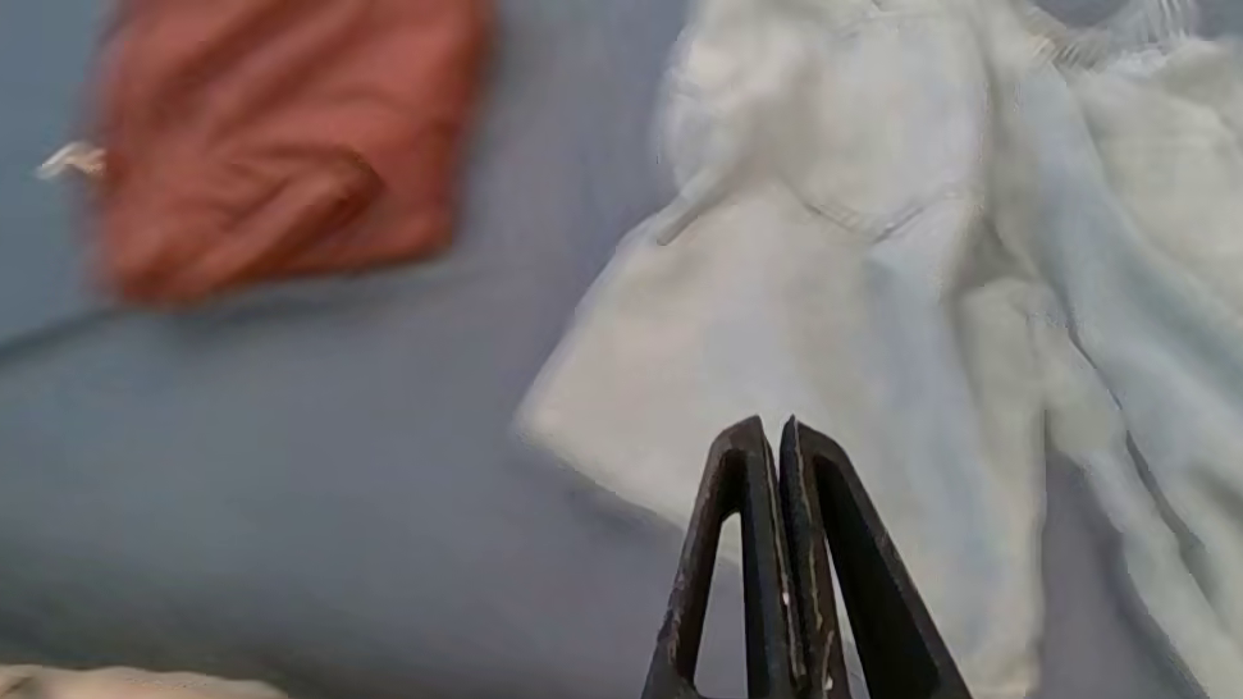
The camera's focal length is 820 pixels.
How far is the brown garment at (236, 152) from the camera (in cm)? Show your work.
True span ≈ 20.7 cm
Endpoints: (105, 152), (460, 152)
Span in pixels = 460 - 105 = 355 px
Depth = focal length × true span / span in pixels = 820 × 20.7 / 355 = 47.8 cm
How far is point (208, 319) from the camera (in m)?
0.487
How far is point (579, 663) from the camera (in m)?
0.430
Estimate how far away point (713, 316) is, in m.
0.431
